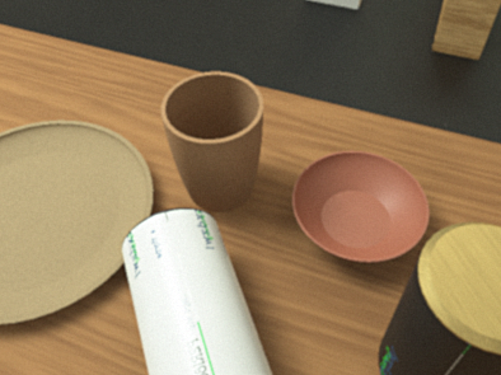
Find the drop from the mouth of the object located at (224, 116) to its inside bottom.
3.4 inches.
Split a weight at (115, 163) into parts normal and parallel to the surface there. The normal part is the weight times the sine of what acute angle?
75°.
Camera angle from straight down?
37°.
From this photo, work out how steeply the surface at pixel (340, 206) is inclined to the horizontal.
0°.
